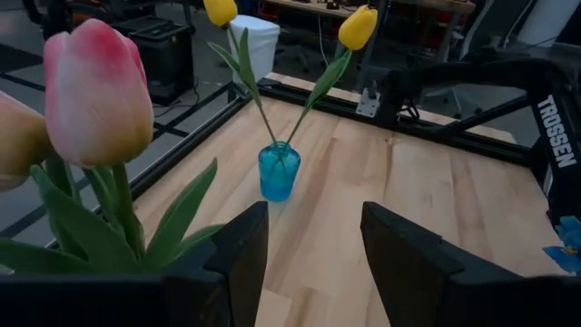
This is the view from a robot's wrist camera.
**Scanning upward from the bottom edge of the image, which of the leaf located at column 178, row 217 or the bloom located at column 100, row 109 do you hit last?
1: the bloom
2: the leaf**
1

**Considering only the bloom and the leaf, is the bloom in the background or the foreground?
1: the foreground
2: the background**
1

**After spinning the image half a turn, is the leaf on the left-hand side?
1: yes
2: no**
2

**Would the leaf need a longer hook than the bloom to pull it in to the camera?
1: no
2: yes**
2

